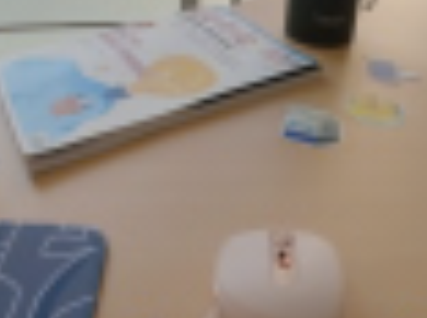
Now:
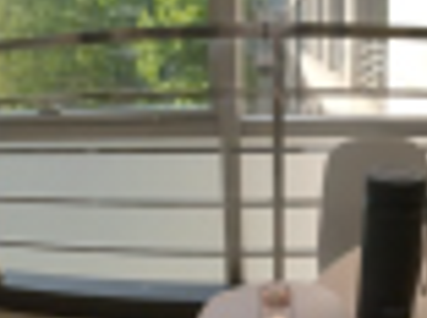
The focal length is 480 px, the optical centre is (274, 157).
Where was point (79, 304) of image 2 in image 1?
hidden
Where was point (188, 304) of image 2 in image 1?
hidden
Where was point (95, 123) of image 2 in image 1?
out of view
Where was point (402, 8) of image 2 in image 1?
out of view
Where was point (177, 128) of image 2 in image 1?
out of view
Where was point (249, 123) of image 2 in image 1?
out of view
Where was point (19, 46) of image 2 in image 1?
out of view
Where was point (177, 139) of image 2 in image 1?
out of view
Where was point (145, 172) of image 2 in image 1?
out of view
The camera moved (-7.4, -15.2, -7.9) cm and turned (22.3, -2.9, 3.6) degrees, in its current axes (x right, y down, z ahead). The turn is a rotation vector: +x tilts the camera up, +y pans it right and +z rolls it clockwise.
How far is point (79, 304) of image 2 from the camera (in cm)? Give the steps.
In image 1: hidden, so can't triangulate
Estimated depth ≈ 184.9 cm
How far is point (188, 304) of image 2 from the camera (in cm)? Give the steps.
In image 1: hidden, so can't triangulate
Estimated depth ≈ 183.3 cm
